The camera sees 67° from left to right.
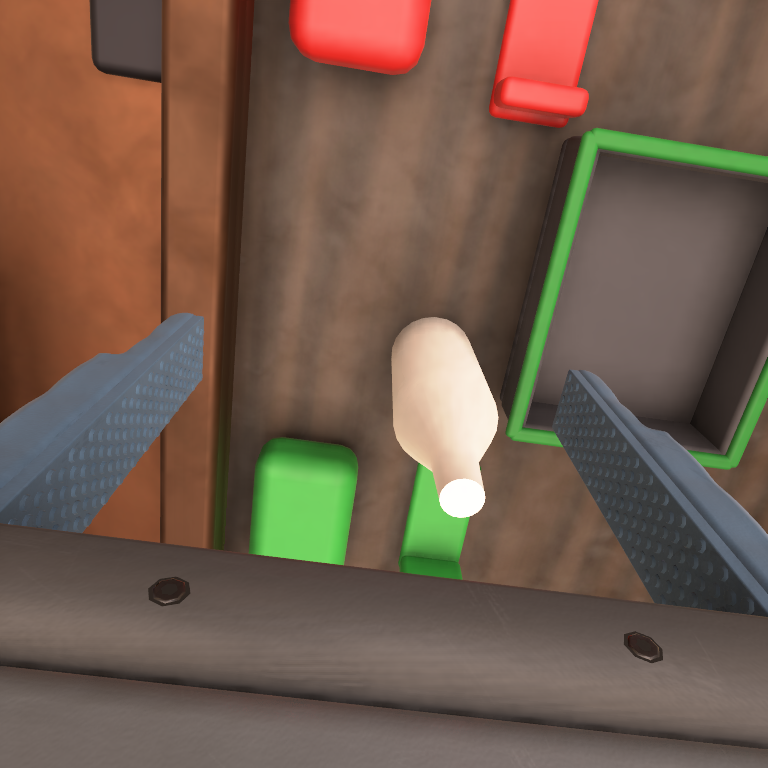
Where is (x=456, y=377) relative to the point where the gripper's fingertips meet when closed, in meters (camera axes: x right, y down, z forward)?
(0.046, 0.000, 0.163)

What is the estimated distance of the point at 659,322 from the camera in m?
0.482

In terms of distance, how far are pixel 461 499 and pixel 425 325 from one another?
20.1 cm

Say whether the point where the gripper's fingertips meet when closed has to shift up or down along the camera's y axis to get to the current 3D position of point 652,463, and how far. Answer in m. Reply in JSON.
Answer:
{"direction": "down", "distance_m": 0.024}

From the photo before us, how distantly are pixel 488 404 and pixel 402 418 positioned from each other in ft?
0.183

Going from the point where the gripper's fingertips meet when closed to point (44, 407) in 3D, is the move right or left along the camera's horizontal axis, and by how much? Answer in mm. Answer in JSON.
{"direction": "left", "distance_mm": 73}

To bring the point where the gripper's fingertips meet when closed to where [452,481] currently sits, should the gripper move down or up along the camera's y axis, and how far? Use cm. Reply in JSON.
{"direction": "down", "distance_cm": 5.4}

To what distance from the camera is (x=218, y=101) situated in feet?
1.159

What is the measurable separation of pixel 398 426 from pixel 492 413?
0.061m

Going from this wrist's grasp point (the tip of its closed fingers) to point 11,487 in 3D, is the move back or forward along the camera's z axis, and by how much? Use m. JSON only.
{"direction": "back", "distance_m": 0.108}

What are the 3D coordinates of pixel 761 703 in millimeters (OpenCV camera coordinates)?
(44, 37, 67)

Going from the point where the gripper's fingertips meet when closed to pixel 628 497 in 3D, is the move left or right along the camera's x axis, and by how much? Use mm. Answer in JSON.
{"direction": "right", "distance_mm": 64}

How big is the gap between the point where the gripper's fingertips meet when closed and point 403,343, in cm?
25.7

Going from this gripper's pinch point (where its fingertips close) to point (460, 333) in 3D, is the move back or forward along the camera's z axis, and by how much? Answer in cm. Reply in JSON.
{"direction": "forward", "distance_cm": 26.6}

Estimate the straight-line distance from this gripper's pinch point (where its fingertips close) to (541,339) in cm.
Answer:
24.7

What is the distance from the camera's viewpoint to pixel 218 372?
42.5 centimetres

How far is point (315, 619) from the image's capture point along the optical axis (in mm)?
68

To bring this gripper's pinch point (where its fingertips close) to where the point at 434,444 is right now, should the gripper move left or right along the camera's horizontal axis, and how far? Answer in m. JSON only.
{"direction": "right", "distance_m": 0.029}

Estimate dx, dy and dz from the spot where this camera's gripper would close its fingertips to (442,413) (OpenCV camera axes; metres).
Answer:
(0.035, 0.021, 0.141)

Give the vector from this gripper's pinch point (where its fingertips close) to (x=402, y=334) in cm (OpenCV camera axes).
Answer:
(1.5, -3.8, 27.8)
